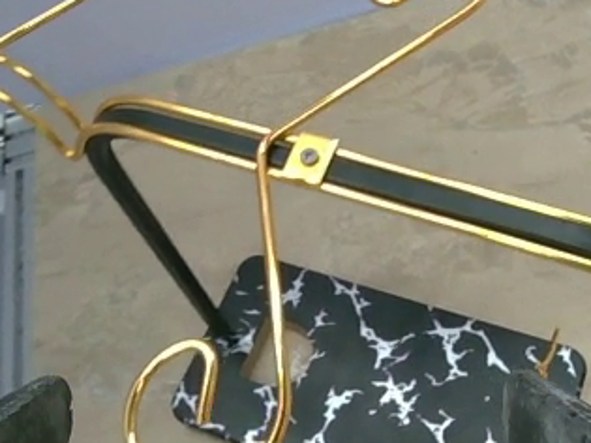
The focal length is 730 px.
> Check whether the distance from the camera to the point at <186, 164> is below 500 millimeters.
No.
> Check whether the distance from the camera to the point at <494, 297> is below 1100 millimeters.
Yes.
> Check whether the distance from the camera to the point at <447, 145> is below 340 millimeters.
No.
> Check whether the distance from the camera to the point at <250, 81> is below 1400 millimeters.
Yes.
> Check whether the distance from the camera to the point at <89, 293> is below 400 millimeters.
No.
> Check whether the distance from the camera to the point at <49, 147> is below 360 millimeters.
No.
